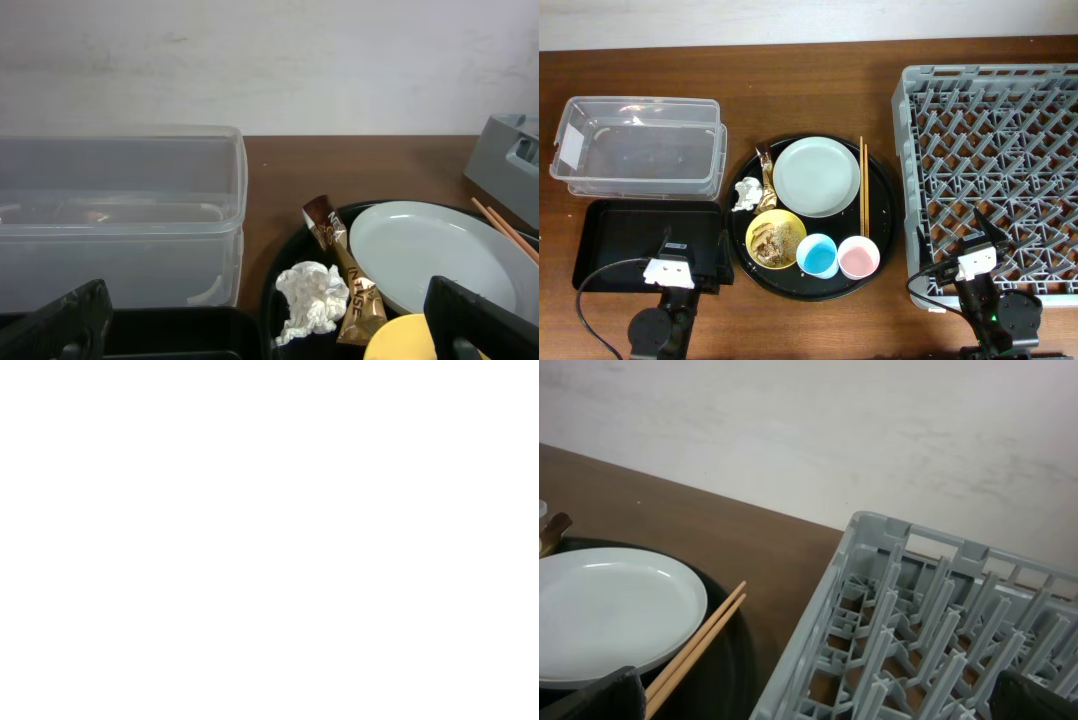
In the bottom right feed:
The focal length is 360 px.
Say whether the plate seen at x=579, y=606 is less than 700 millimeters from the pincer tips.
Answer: yes
